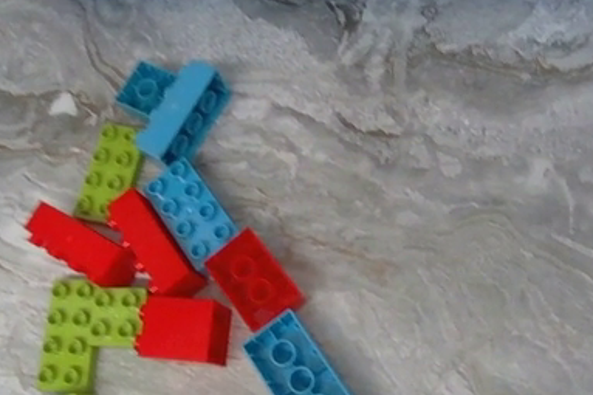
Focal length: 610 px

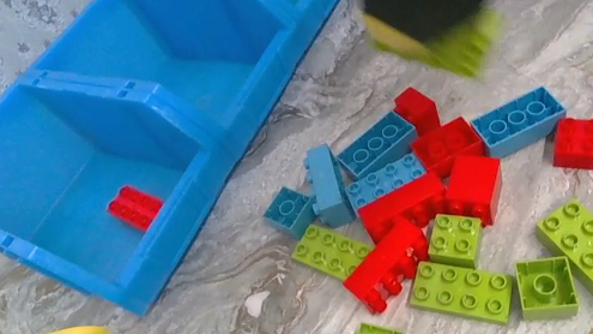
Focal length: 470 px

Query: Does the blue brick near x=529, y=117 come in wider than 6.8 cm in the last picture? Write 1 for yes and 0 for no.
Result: 0
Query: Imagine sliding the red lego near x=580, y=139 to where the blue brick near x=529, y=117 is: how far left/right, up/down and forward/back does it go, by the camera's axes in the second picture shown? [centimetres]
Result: left by 2.6 cm, up by 1.9 cm and forward by 2.5 cm
